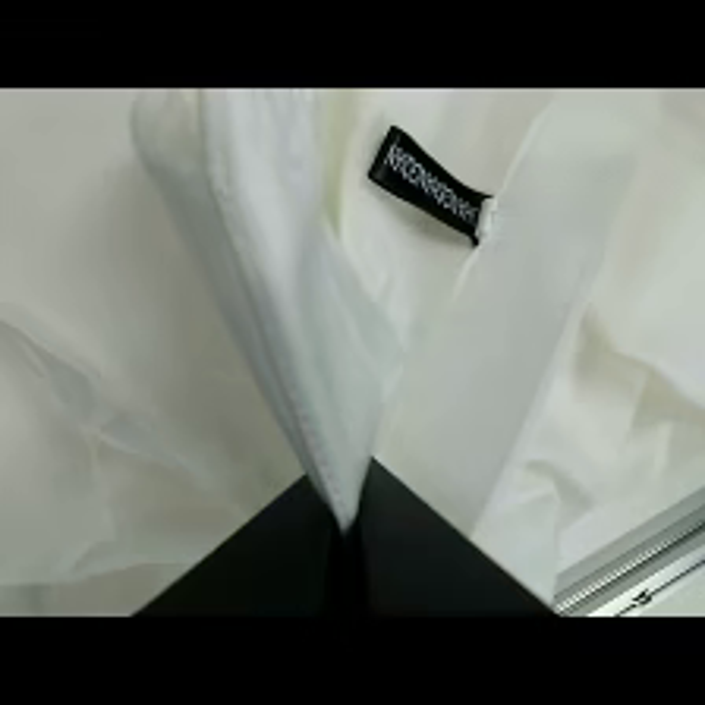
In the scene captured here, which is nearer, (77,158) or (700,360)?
(77,158)

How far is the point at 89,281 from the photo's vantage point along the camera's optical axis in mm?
253

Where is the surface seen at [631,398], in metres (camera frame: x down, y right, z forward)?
(0.015, 0.136, 0.341)

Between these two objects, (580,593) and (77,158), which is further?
(580,593)

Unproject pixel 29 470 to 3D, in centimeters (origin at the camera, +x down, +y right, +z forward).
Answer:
(3.7, -10.4, 26.2)

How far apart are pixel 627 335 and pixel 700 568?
12.8cm

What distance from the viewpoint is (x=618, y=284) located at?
1.080 feet

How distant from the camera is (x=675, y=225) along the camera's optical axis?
1.082 feet

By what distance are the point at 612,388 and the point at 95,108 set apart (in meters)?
0.241

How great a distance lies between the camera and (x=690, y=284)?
33.8 cm

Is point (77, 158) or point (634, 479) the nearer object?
point (77, 158)

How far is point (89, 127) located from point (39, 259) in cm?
4.6

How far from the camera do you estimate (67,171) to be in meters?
0.242

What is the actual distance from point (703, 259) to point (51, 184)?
27.3 centimetres

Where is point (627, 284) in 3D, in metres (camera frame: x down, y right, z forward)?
(-0.035, 0.131, 0.331)

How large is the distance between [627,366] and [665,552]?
98mm

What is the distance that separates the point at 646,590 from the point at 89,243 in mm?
296

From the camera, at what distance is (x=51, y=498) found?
0.877ft

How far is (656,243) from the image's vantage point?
1.083 ft

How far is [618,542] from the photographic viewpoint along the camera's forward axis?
36.4 cm

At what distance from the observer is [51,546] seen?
27.0cm
